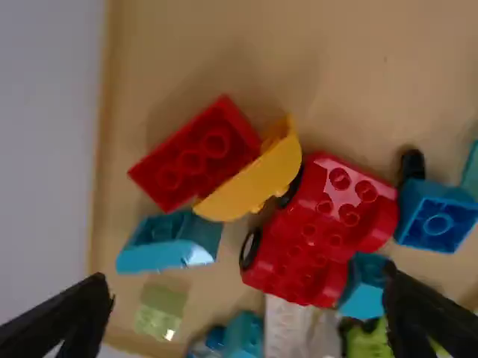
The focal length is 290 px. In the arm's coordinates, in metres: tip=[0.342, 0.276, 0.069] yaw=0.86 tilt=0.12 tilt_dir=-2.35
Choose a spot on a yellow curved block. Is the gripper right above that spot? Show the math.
Yellow curved block: at (255, 175)
Going straight down, the gripper lands at: (260, 202)
Gap right in the picture ≈ -0.002 m
Gap up in the picture ≈ 0.015 m
Picture right, in the arm's axes = (cos(yaw), sin(yaw)) = (cos(0.86), sin(0.86)) = (0.652, 0.758)
Picture up, in the arm's axes = (-sin(yaw), cos(yaw)) = (-0.758, 0.652)
Move = gap right * picture right + gap up * picture up = -0.002 * (0.652, 0.758) + 0.015 * (-0.758, 0.652) = (-0.013, 0.008) m
Goal = tip + move = (0.342, 0.276) + (-0.013, 0.008) = (0.329, 0.284) m
Distance to move = sqrt((-0.013)^2 + 0.008^2) = 0.015 m
Lined up (within 0.02 m)? 0.015 < 0.02, so yes
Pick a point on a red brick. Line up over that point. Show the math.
Red brick: at (198, 155)
Going straight down, the gripper lands at: (260, 202)
Gap right in the picture ≈ -0.031 m
Gap up in the picture ≈ 0.022 m
Picture right, in the arm's axes = (cos(yaw), sin(yaw)) = (cos(0.86), sin(0.86)) = (0.652, 0.758)
Picture up, in the arm's axes = (-sin(yaw), cos(yaw)) = (-0.758, 0.652)
Move = gap right * picture right + gap up * picture up = -0.031 * (0.652, 0.758) + 0.022 * (-0.758, 0.652) = (-0.037, -0.009) m
Goal = tip + move = (0.342, 0.276) + (-0.037, -0.009) = (0.305, 0.267) m
Distance to move = sqrt((-0.037)^2 + (-0.009)^2) = 0.038 m
Lined up already (within 0.02 m)? 0.038 >= 0.02, so no
